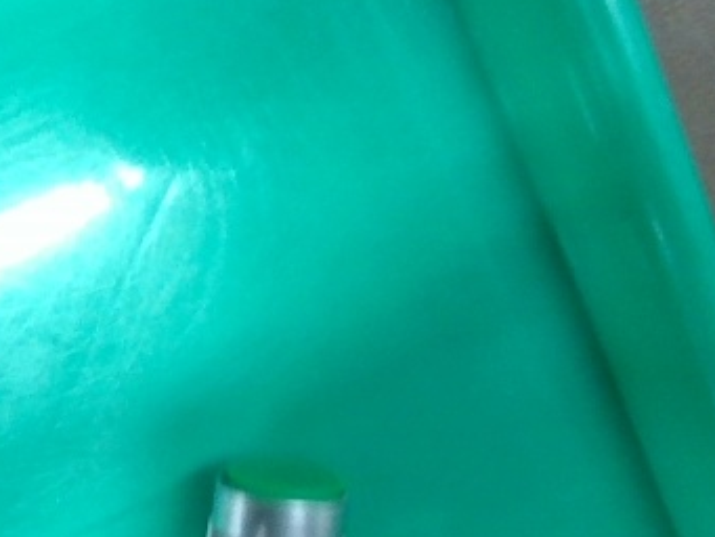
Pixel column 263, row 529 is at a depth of 15.4 centimetres.
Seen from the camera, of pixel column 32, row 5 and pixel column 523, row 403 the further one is pixel column 523, row 403.
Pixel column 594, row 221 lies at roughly 15.9 centimetres from the camera.
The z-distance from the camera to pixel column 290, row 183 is 16.5 centimetres.
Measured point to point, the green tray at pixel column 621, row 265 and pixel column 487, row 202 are 2.9 centimetres apart.
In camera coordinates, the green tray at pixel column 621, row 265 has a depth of 15.8 centimetres.
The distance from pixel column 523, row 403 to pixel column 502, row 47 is 7.4 centimetres.
